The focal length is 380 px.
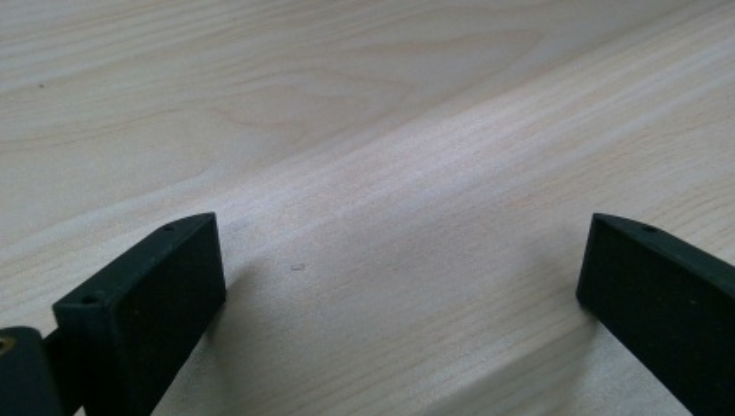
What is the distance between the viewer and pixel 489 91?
20.1 cm

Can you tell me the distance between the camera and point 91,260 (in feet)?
0.505

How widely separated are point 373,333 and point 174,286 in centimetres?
7.9

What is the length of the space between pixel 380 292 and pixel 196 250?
0.077m

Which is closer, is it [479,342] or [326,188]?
[479,342]

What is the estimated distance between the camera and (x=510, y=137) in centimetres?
18.6

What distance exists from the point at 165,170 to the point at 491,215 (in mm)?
151

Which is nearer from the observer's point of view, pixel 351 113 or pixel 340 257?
pixel 340 257

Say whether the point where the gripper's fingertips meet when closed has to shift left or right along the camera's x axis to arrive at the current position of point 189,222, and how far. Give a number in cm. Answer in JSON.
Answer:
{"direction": "left", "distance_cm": 5.7}

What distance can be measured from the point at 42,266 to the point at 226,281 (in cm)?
7.7

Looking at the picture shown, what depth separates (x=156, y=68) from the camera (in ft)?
0.676

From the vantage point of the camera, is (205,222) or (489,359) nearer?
(205,222)

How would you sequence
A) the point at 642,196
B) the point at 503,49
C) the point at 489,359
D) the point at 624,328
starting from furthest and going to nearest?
1. the point at 503,49
2. the point at 642,196
3. the point at 489,359
4. the point at 624,328

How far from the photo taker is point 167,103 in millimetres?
194

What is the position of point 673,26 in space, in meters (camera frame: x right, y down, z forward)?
(0.186, -0.110, 0.227)

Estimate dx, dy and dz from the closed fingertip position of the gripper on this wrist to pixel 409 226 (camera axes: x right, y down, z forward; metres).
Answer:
(0.009, 0.000, 0.049)

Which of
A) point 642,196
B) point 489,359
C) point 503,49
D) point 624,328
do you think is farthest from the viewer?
point 503,49

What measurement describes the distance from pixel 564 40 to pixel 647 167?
91 millimetres

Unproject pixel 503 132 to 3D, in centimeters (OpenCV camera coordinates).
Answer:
(6.8, -3.8, 18.7)

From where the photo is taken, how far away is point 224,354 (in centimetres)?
13.8

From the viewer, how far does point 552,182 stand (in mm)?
174

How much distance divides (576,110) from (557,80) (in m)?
0.022

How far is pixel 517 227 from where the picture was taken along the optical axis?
16.3 centimetres

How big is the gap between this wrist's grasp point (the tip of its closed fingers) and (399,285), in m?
0.044

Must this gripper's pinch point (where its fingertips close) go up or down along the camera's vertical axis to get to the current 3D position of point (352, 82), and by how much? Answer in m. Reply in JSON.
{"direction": "up", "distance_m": 0.075}

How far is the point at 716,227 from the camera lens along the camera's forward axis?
164 millimetres

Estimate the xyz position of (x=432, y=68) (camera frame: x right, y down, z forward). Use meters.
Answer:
(0.036, -0.077, 0.208)
